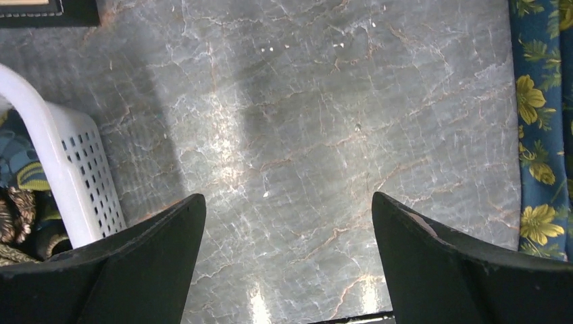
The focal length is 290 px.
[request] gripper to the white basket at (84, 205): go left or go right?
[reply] left
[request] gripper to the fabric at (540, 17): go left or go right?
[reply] right
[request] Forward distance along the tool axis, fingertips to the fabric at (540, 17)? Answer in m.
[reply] about 0.154 m
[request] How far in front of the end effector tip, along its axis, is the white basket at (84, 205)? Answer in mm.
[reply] about 8 mm
